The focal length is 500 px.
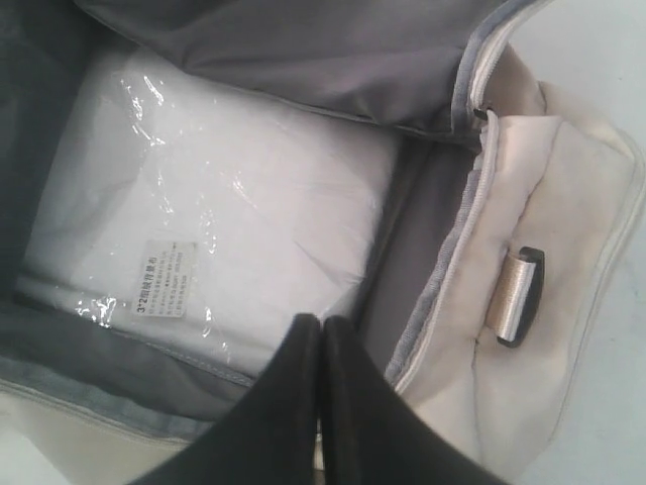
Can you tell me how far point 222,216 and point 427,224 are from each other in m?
0.130

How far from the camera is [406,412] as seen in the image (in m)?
0.078

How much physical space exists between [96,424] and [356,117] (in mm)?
215

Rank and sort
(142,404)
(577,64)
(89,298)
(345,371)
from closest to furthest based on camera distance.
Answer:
(345,371) → (142,404) → (89,298) → (577,64)

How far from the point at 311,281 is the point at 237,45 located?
0.508ft

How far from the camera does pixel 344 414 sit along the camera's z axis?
7.7cm

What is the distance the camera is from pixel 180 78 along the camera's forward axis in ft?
1.141

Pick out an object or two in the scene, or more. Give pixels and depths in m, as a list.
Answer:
- flat white packet (223, 212): 0.324 m
- short metal barrel (515, 295): 0.232 m

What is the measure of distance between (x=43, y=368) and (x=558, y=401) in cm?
23.8

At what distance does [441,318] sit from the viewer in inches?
9.26

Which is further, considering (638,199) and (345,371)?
(638,199)

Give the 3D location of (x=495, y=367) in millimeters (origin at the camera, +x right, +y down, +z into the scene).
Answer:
(84, 71, 243)

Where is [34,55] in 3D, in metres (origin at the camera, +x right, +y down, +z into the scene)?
(-0.168, -0.097, 0.295)

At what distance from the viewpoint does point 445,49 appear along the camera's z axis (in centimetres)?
27.1

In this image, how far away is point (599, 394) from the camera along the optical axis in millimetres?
355

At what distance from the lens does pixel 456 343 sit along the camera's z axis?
9.58 inches

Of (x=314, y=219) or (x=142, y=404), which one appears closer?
(x=142, y=404)

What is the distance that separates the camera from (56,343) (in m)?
0.234
